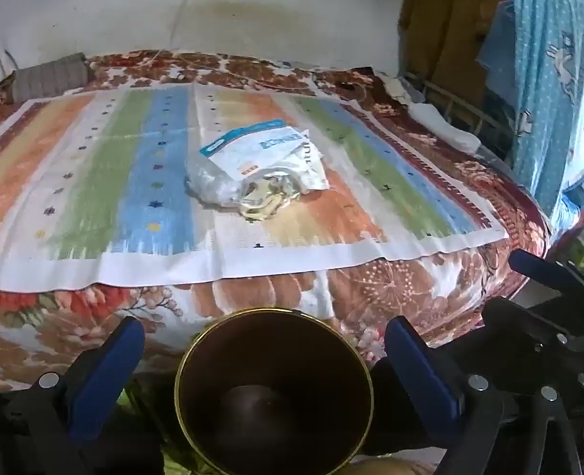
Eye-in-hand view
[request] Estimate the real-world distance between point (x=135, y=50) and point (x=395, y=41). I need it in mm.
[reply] 1329 mm
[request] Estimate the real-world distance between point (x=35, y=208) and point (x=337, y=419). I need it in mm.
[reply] 596 mm
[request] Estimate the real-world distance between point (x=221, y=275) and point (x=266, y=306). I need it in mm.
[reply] 78 mm
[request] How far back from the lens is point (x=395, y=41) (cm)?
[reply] 129.0 cm
